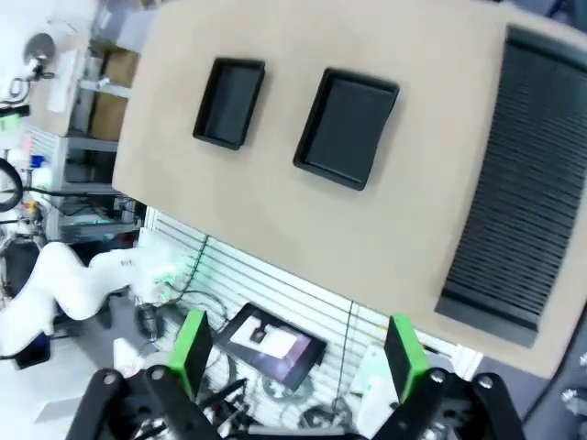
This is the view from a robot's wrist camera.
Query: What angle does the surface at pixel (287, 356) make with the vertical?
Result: 31°
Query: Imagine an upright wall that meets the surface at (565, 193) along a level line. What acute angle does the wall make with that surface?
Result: 88°
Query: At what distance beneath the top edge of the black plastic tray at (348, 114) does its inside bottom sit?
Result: 30 mm
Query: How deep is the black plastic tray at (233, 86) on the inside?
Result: 28 mm
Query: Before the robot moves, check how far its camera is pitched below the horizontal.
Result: 62°
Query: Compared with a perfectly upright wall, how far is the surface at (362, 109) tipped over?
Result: 89°
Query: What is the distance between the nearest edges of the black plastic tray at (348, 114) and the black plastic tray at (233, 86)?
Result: 122 mm
